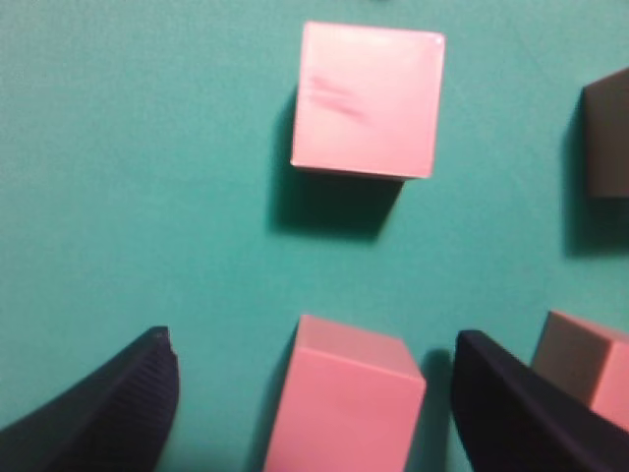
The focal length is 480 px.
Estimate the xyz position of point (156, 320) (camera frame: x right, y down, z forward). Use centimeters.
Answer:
(-4.6, 2.9, 14.0)

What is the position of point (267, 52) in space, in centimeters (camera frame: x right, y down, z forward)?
(-1.4, -4.6, 13.5)

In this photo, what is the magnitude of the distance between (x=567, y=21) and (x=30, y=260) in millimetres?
164

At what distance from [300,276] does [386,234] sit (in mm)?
27

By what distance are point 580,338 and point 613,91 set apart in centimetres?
6.0

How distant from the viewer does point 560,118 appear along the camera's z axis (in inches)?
5.27

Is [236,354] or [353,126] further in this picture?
[236,354]

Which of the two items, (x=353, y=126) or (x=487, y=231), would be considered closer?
(x=353, y=126)

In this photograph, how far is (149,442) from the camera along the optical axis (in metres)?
0.101

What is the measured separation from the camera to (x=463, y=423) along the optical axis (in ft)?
0.363

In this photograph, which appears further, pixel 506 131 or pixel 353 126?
pixel 506 131

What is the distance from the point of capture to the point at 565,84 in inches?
5.26

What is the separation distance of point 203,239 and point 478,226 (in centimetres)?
7.8

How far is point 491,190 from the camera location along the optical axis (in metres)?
0.137

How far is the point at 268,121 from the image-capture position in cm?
13.6

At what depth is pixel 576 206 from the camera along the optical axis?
134 millimetres

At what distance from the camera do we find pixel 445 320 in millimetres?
138

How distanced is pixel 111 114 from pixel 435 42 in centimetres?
9.0

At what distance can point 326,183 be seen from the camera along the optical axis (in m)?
0.135

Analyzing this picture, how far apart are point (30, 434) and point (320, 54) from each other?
0.282ft

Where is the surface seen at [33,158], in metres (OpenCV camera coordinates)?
(-0.080, -0.017, 0.137)
